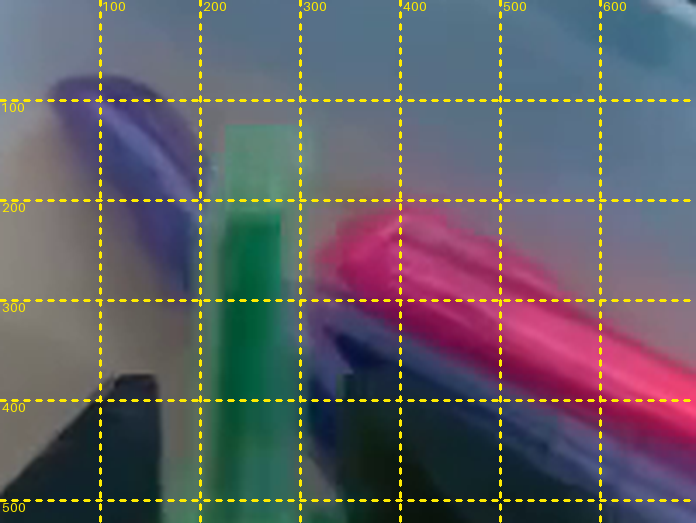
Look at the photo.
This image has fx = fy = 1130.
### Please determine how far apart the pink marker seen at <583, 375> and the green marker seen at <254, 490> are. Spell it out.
two inches

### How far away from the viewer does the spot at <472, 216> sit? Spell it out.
six inches

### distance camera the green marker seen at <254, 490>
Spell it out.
six inches

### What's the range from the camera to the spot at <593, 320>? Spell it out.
six inches

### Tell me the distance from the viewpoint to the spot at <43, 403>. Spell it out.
six inches

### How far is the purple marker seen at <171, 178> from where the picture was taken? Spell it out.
six inches

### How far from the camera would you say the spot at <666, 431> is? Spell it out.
six inches

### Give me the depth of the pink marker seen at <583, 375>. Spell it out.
six inches

